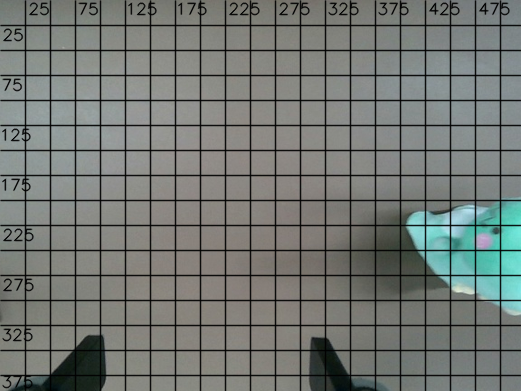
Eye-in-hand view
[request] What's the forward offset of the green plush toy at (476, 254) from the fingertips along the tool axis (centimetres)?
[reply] 21.6 cm
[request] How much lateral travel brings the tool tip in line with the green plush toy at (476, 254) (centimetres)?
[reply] 28.0 cm to the right
